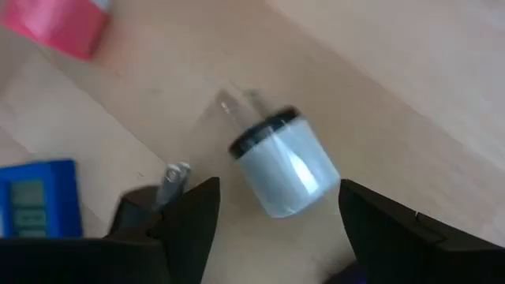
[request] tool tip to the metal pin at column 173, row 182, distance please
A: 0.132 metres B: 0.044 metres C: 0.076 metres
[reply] B
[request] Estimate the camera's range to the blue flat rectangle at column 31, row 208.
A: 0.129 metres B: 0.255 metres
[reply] A
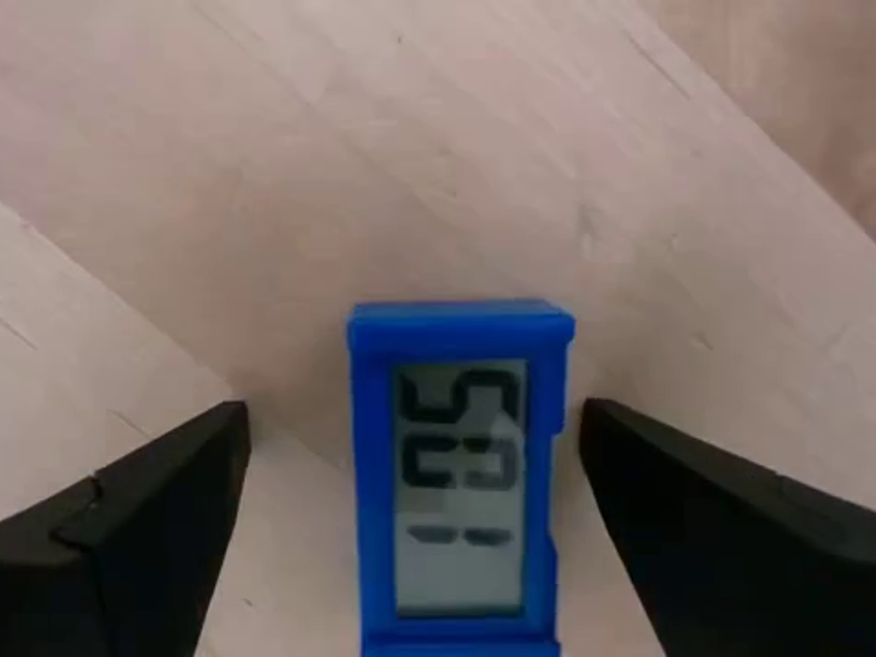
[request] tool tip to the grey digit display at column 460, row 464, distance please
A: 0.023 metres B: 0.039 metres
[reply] A
